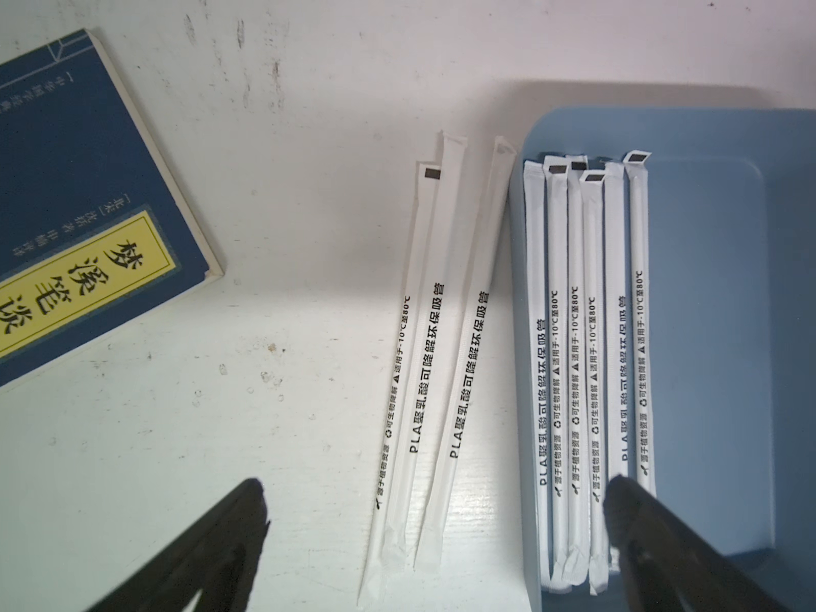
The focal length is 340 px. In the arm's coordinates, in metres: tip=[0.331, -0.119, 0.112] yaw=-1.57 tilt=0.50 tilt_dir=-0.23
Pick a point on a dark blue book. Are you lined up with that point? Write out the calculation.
Dark blue book: pixel (84, 245)
Going straight down, the gripper lands at: (423, 398)
Gap right in the image ≈ -0.167 m
Gap up in the image ≈ 0.078 m
Image right, in the arm's axes = (cos(yaw), sin(yaw)) = (cos(-1.57), sin(-1.57)) = (0.001, -1.000)
Image up, in the arm's axes = (-sin(yaw), cos(yaw)) = (1.000, 0.001)
Move = gap right × image right + gap up × image up = -0.167 × (0.001, -1.000) + 0.078 × (1.000, 0.001) = (0.078, 0.167) m
New position = tip + move = (0.331, -0.119) + (0.078, 0.167) = (0.409, 0.048) m
Length of the move = √(0.078² + 0.167²) = 0.184 m
Lined up (within 0.02 m)? 0.184 ≥ 0.02, so no
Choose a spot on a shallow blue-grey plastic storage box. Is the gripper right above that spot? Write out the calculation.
Shallow blue-grey plastic storage box: pixel (754, 175)
Going straight down, the gripper lands at: (423, 398)
Gap right in the image ≈ 0.210 m
Gap up in the image ≈ 0.128 m
Image right, in the arm's axes = (cos(yaw), sin(yaw)) = (cos(-1.57), sin(-1.57)) = (0.001, -1.000)
Image up, in the arm's axes = (-sin(yaw), cos(yaw)) = (1.000, 0.001)
Move = gap right × image right + gap up × image up = 0.210 × (0.001, -1.000) + 0.128 × (1.000, 0.001) = (0.128, -0.210) m
New position = tip + move = (0.331, -0.119) + (0.128, -0.210) = (0.459, -0.329) m
Length of the move = √(0.128² + (-0.210)²) = 0.246 m
Lined up (within 0.02 m)? 0.246 ≥ 0.02, so no
